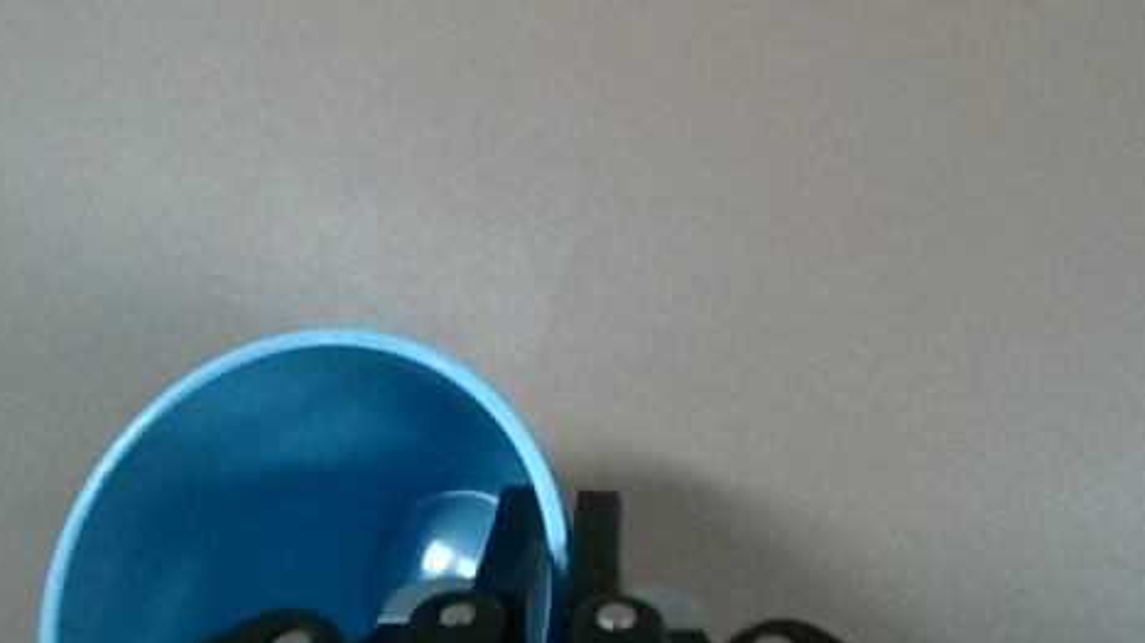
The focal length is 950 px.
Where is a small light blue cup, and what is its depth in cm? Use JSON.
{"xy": [322, 472], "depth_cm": 18.2}
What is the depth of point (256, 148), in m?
0.283
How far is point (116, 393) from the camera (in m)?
0.270
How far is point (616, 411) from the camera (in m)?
0.255
